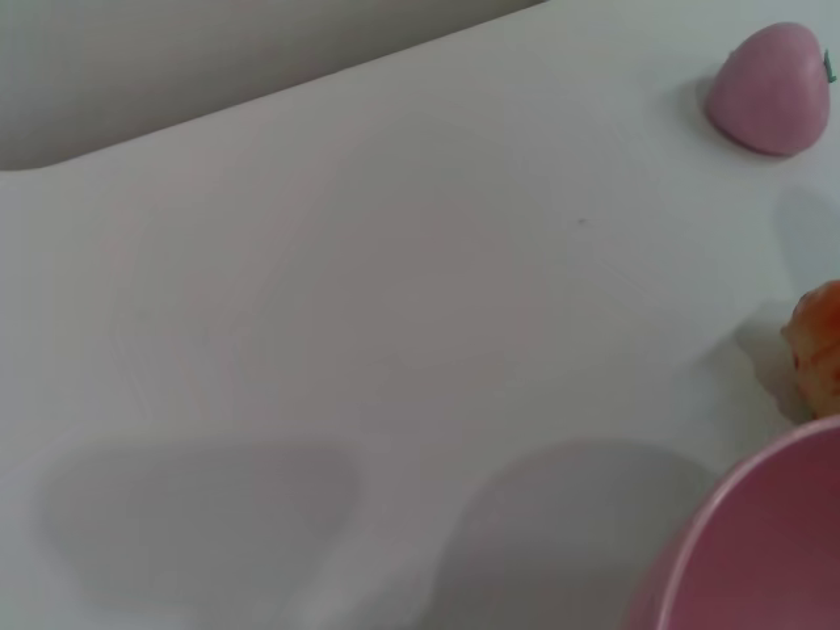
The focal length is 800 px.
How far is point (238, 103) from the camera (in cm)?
41.6
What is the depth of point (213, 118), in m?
0.379
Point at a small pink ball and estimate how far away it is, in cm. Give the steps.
Position in the image: (769, 105)
Edges: (729, 57), (827, 123)
Span in pixels = √((827 - 729)² + (123 - 57)²) = 118 px
Actual span ≈ 6.0 cm
Distance = focal length × actual span / span in pixels = 800 × 6.0 / 118 = 40.7 cm
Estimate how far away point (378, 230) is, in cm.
35.8
